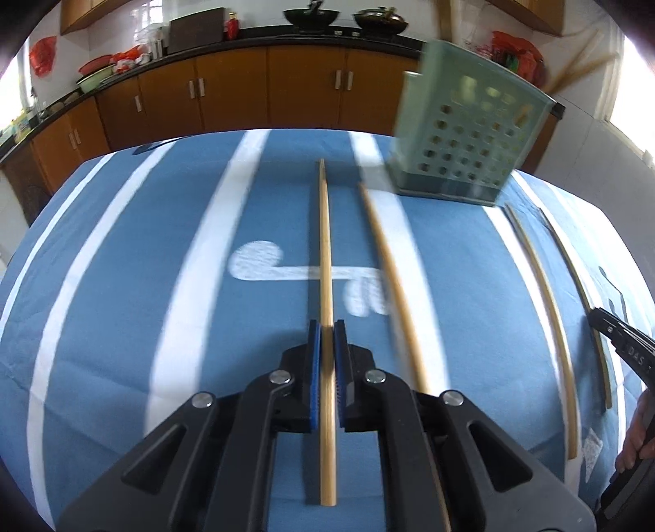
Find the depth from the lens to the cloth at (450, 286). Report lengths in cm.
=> 15.7
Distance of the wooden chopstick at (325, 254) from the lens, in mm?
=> 157
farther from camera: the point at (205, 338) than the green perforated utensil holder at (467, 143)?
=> no
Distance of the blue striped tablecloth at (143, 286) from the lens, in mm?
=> 136
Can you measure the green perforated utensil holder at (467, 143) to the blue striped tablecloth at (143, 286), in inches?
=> 10.7
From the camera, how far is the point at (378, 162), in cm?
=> 25.0
